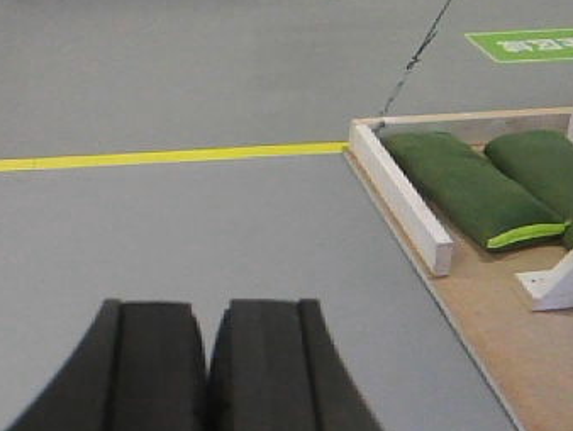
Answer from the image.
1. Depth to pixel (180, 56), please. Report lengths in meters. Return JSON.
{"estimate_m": 2.53}
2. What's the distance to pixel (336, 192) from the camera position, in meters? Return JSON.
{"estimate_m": 1.90}
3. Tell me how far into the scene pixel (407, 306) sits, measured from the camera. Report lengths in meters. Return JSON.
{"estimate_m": 1.57}
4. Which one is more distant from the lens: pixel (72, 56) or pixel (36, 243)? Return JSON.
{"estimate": "pixel (72, 56)"}
